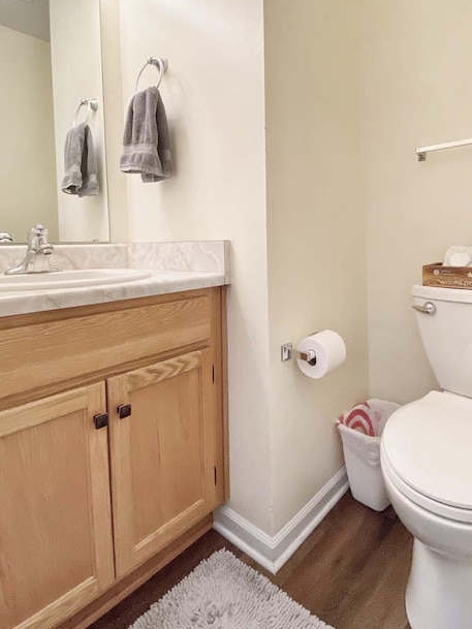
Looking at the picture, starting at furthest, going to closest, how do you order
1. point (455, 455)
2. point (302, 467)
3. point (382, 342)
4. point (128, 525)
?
point (382, 342) > point (302, 467) > point (128, 525) > point (455, 455)

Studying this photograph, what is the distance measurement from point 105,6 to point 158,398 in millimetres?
1524

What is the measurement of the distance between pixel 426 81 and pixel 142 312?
1323 millimetres

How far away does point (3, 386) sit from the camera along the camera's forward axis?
769mm

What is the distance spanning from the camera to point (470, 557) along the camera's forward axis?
80 cm

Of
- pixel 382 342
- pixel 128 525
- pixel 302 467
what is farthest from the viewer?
pixel 382 342

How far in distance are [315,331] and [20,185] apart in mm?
1130

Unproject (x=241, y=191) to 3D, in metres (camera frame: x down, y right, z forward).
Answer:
(-0.37, 0.02, 1.05)

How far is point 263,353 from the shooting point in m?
1.11

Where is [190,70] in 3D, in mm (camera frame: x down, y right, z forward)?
(-817, -152, 1136)

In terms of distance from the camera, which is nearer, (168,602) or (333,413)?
(168,602)

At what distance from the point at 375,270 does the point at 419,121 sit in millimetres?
606

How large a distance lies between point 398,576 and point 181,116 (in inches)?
61.6

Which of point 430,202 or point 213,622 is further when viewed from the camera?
point 430,202

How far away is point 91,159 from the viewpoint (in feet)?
4.64

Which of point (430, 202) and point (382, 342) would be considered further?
point (382, 342)

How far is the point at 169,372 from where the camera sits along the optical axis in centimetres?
106

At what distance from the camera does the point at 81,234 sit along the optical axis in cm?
142

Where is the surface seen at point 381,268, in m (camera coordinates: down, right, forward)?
(-0.20, 0.61, 1.50)

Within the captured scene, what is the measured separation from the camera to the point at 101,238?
1.47 m

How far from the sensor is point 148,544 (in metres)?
1.10

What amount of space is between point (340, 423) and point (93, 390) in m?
0.91

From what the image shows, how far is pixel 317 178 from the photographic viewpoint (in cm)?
119
